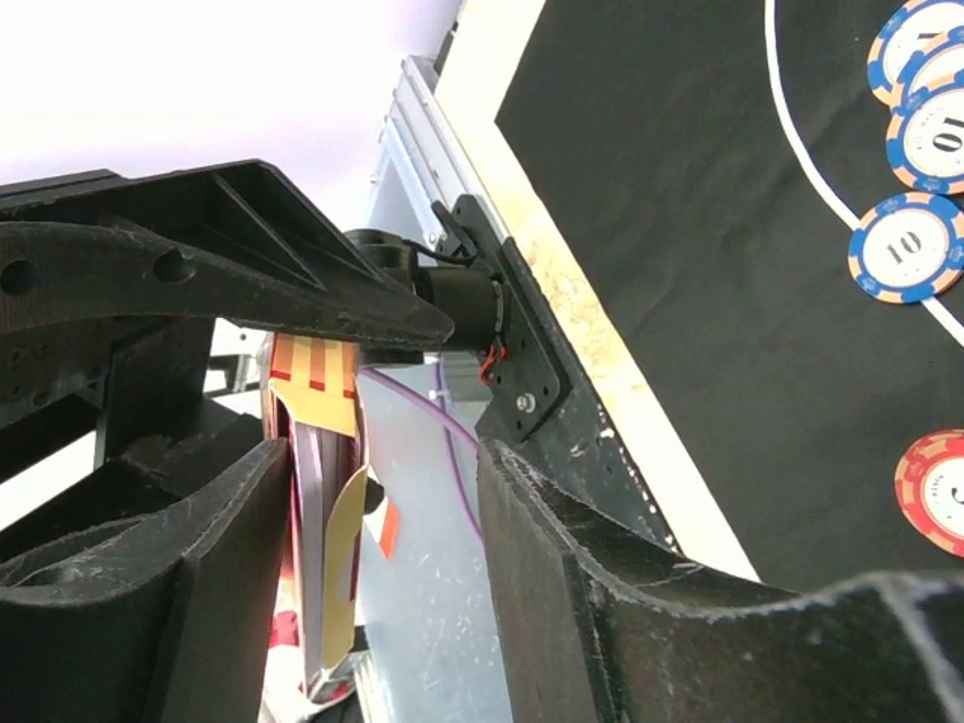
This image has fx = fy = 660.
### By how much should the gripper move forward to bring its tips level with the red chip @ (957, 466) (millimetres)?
About 41 millimeters.

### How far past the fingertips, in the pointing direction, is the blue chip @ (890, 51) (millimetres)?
About 165 millimeters.

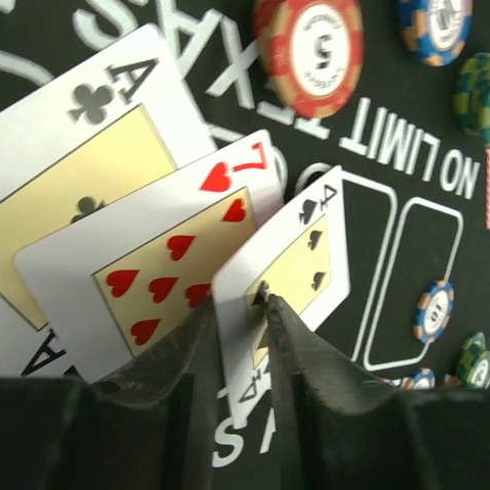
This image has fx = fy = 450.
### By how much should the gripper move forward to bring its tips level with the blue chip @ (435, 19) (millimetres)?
About 104 millimeters.

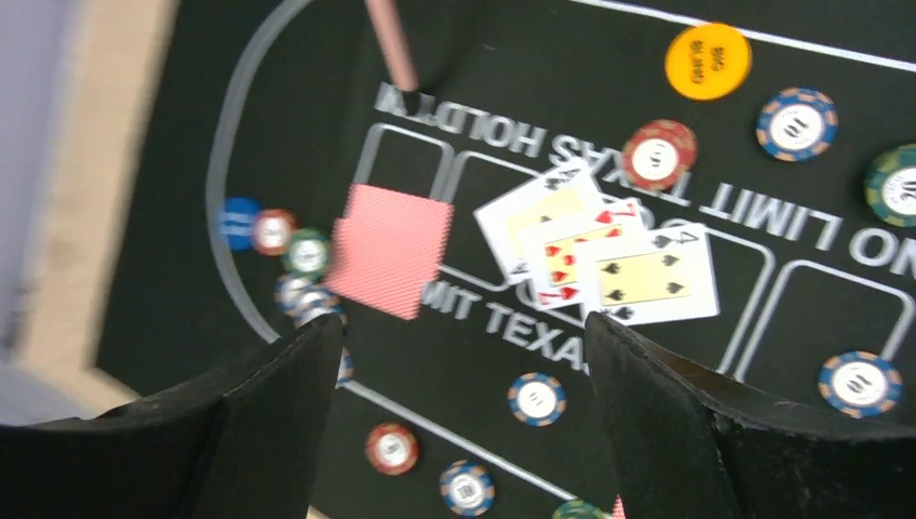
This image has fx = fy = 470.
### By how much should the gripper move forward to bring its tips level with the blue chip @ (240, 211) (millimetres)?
About 247 millimeters.

